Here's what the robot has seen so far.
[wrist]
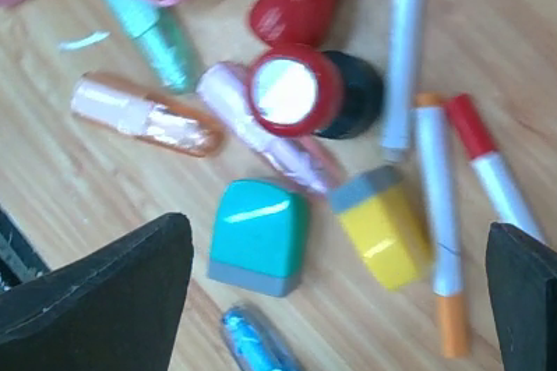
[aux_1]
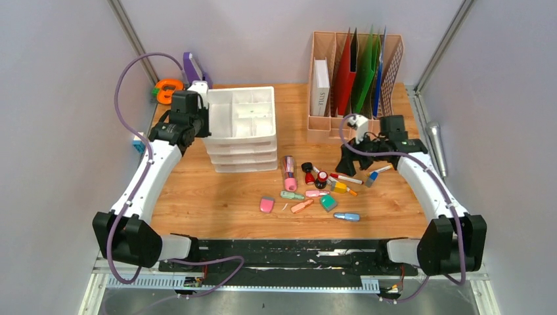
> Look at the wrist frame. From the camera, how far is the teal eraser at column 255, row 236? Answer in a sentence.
The teal eraser at column 255, row 236 lies at roughly 28.5 cm from the camera.
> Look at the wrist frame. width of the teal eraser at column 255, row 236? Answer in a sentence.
A grasp on the teal eraser at column 255, row 236 requires a jaw opening of about 4.6 cm.
